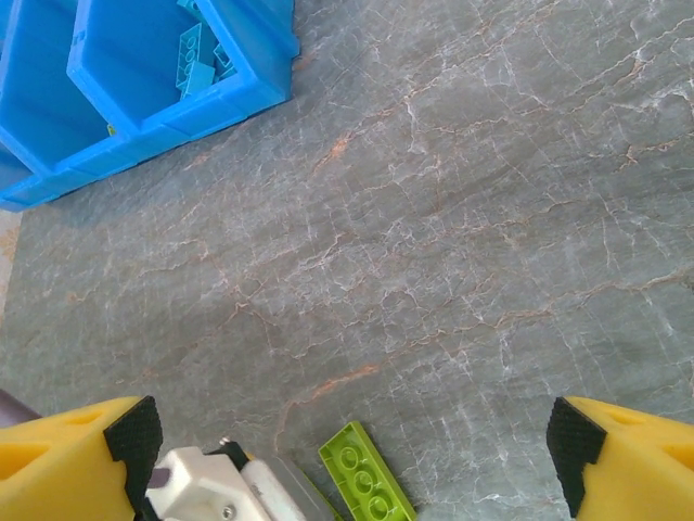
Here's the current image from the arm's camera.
depth to the spot at pixel 545,124 ... 252 mm
the spot at pixel 364,116 depth from viewpoint ... 324 mm
lens-to-spot at pixel 625,480 distance ... 69 mm
depth at the spot at pixel 548,149 ... 248 mm
the spot at pixel 264,258 z distance from camera ... 346 mm
camera depth of the spot at pixel 346,372 ... 285 mm
